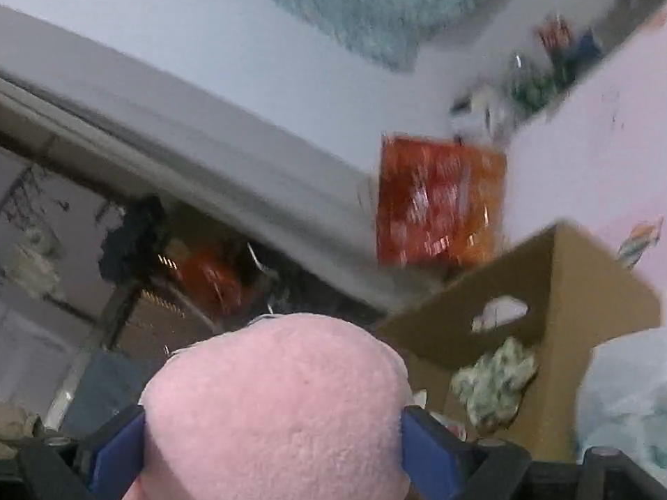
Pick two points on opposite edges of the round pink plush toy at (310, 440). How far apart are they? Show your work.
Physical span ~ 6.3 cm
Edges: (145, 420), (400, 452)
Span in pixels = sqrt((400 - 145)**2 + (452 - 420)**2) = 257 px
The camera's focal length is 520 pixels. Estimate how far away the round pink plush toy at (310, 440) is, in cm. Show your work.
Depth = focal length * physical span / span in pixels = 520 * 6.3 / 257 = 12.7 cm
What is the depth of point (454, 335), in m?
0.494
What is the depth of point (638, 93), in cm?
41.6
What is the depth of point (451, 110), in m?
1.755
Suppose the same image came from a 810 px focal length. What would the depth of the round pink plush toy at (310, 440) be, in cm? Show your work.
Depth = focal length * physical span / span in pixels = 810 * 6.3 / 257 = 19.9 cm
